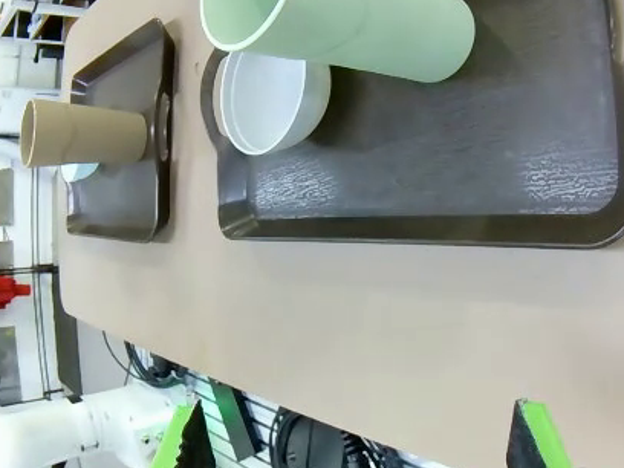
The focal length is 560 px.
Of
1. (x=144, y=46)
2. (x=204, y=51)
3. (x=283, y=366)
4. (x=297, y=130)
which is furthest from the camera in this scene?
(x=144, y=46)

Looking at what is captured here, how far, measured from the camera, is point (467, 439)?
0.36 m

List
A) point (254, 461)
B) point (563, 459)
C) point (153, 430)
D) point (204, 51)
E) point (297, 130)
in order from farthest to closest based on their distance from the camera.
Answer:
1. point (153, 430)
2. point (254, 461)
3. point (204, 51)
4. point (297, 130)
5. point (563, 459)

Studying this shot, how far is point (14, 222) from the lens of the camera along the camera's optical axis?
149.42 inches

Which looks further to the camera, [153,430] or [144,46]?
[153,430]

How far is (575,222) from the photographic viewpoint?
0.29m

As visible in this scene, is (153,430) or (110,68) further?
(153,430)

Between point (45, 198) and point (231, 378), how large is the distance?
3950mm

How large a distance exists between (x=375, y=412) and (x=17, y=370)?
166.92 inches

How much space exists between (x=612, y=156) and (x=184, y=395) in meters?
0.85

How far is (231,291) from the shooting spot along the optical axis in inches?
22.59

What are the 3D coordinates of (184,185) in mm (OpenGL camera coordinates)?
(-151, 58, -646)

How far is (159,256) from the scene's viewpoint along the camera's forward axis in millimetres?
701

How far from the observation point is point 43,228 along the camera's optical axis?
396.1 cm

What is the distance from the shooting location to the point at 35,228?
12.869ft

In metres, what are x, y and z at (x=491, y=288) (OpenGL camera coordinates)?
(0.116, -0.035, -0.345)

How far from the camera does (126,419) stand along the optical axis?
36.25 inches

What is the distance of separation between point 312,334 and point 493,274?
189mm

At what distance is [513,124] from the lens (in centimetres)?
32.6

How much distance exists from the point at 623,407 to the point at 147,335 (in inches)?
24.45

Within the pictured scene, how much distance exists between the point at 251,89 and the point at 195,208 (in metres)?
0.20

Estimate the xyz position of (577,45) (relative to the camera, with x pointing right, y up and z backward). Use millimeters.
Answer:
(155, 114, -290)

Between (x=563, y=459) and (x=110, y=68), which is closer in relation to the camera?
(x=563, y=459)
